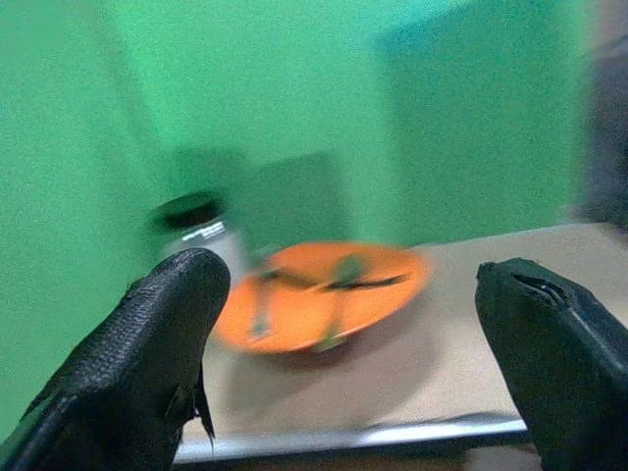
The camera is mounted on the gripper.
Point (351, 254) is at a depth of 49.9cm.
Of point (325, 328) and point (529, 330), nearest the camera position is point (529, 330).
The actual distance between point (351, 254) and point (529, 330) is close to 42.1cm.
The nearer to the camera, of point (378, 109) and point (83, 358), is point (83, 358).
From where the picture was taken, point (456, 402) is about 34.4cm away.
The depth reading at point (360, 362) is 41.0cm.
